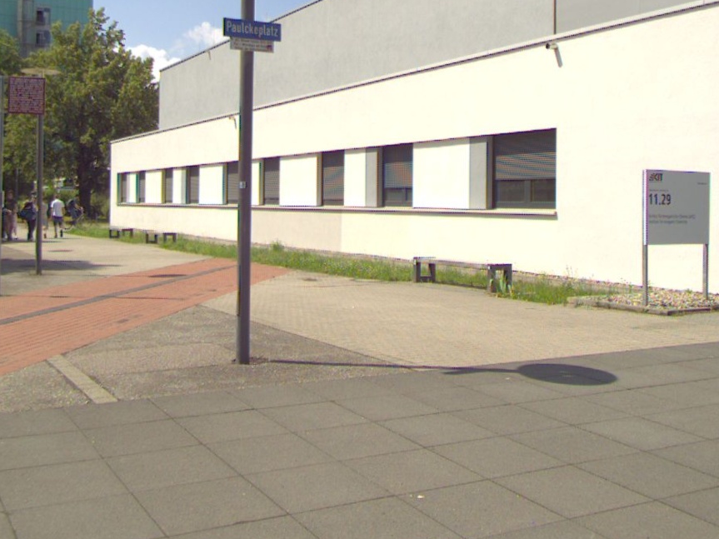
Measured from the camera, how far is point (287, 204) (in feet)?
82.1

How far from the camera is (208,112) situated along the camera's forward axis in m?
36.0

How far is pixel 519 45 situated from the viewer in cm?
1630

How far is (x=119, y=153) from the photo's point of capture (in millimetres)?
40957

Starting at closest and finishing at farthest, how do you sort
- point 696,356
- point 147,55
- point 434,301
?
point 696,356, point 434,301, point 147,55

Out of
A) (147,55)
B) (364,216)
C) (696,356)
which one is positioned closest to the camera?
(696,356)

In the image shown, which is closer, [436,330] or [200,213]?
[436,330]

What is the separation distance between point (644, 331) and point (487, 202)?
8.58m

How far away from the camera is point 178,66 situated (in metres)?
39.2

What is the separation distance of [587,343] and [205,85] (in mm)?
30755

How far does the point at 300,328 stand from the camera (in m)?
9.07

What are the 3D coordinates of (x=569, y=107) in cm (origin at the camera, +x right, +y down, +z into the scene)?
(383, -286, 1524)

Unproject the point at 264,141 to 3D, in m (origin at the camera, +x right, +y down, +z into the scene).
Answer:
(-3.10, -4.01, 26.24)

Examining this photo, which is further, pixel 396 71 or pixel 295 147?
pixel 295 147

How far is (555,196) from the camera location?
15.7m

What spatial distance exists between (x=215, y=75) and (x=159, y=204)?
604 cm

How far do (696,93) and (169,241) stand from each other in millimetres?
18444

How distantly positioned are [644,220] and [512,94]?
5781mm

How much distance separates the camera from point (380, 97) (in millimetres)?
20517

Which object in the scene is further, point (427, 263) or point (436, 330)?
point (427, 263)

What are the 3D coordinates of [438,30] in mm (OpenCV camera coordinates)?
(2102, -6171, 21835)

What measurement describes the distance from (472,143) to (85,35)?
162ft

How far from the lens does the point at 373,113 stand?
68.4ft
